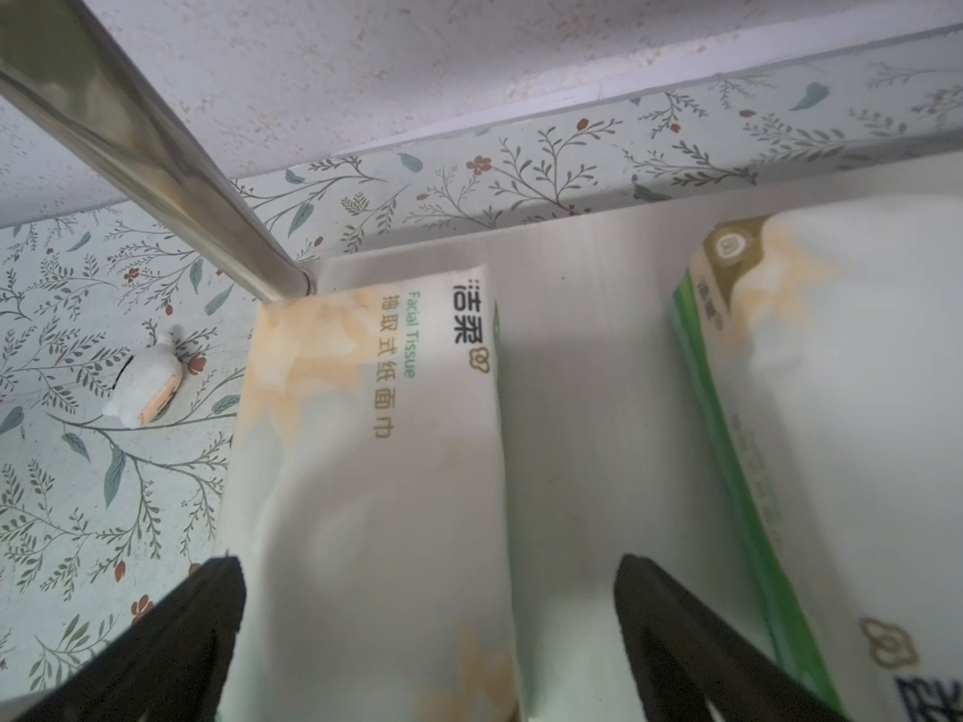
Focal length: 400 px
<question>Does the ray from the fingers go within 3.2 cm of the white tissue pack at x=363, y=505? Return a boolean.</question>
<answer>true</answer>
<question>Side offset from my fingertips to the small white toy?</question>
<answer>19.8 cm left</answer>
<question>Along the gripper's pointing direction, how far is the fingertip plane from the small white toy?</question>
<answer>17.8 cm</answer>
<question>How far away along the pointing direction is the white tissue pack at x=363, y=505 from the gripper fingertips?</question>
<answer>1.9 cm</answer>
